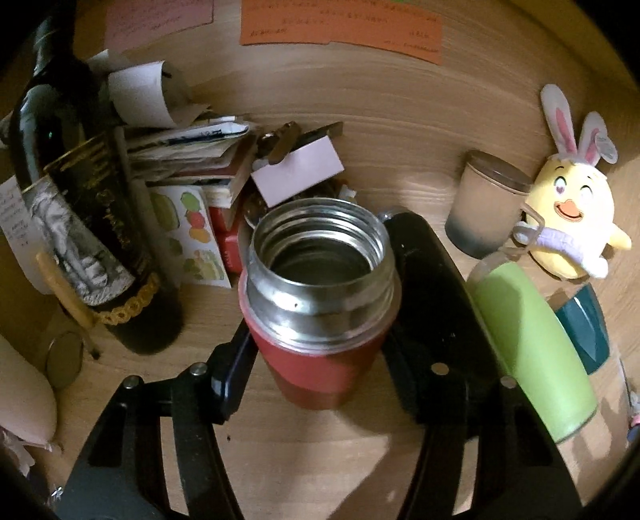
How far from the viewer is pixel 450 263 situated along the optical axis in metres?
0.175

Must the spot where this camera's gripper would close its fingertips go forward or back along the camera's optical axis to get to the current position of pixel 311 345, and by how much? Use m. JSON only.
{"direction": "back", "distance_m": 0.059}

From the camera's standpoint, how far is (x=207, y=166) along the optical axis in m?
0.147

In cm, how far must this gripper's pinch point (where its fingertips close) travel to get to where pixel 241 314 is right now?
10.0

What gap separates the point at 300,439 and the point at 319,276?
0.378 feet

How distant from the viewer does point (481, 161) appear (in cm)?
21.5

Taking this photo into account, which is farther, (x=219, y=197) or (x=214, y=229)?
(x=214, y=229)

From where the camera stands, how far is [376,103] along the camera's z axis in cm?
22.1

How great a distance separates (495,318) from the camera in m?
0.162

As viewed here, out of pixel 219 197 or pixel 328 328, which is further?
pixel 219 197

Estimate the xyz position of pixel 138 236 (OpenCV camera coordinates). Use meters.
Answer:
(-0.117, -0.015, 0.127)

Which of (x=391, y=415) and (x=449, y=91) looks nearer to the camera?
(x=391, y=415)

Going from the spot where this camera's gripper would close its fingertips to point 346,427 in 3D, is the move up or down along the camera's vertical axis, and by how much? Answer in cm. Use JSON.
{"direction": "down", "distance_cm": 7.8}

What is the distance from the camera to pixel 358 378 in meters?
0.104

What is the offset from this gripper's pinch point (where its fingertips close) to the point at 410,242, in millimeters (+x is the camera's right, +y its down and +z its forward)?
(73, -48, 58)

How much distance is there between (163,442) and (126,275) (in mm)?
121

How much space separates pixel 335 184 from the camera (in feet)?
0.790

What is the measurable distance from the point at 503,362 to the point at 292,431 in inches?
5.76

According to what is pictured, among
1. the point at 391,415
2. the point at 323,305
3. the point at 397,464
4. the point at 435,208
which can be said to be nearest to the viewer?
the point at 323,305

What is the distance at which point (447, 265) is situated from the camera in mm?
170

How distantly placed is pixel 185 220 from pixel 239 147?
7.2 centimetres

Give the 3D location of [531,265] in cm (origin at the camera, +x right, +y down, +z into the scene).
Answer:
(31.3, 1.0, 26.3)

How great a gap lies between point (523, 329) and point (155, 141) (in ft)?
0.995

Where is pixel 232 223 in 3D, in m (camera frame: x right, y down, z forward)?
(-0.074, -0.030, 0.199)

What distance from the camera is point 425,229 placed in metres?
0.199

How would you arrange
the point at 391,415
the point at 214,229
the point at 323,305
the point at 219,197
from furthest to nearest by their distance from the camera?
the point at 214,229, the point at 219,197, the point at 391,415, the point at 323,305

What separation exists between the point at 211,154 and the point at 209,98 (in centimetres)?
13.7
